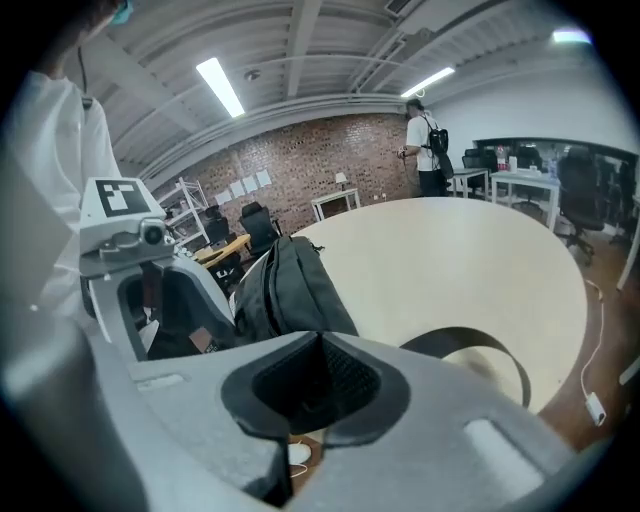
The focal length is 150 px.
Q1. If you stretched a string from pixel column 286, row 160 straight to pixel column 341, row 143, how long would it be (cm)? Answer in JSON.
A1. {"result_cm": 122}

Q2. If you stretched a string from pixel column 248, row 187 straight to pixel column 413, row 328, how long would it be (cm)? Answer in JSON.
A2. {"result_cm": 323}

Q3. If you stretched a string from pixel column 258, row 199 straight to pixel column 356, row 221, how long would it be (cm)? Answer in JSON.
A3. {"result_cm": 269}

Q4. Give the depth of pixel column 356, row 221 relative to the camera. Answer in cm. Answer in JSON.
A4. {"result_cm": 67}

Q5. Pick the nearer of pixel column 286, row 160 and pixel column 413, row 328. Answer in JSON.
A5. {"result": "pixel column 413, row 328"}

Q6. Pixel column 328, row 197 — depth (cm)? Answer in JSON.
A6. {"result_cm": 258}

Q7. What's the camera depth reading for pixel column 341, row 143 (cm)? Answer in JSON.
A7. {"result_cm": 272}

